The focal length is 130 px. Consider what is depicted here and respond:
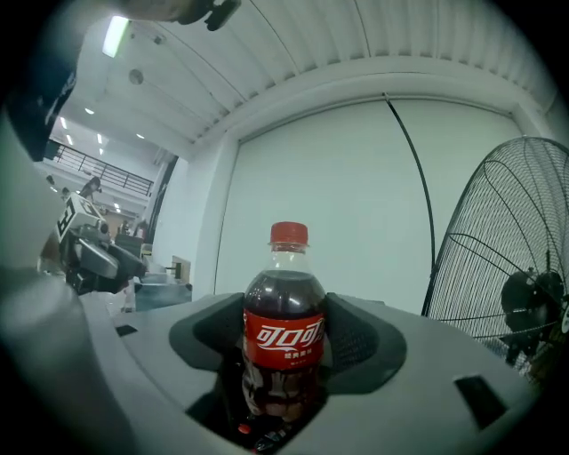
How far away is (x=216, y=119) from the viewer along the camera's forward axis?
4.884ft

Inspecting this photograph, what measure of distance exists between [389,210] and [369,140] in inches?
21.52

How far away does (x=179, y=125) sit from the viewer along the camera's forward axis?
1.477 metres

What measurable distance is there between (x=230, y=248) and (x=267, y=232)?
43.7 cm

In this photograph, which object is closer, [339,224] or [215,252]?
[339,224]

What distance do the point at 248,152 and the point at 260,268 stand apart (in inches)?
50.72

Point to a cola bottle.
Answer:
(285,328)

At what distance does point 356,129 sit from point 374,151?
0.888 feet

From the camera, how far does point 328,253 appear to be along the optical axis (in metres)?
0.783

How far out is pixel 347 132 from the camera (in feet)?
2.883

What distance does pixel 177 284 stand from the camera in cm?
91.3

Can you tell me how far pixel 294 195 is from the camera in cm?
98.6

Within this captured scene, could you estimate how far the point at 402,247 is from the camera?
0.587 metres

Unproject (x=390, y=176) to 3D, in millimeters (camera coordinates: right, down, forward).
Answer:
(662, -316, 680)

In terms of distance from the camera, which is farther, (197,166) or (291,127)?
(197,166)

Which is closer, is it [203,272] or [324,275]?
[324,275]

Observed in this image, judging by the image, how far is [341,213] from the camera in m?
0.793

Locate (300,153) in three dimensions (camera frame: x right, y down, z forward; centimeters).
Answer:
(13.0, -62.7, 105.1)
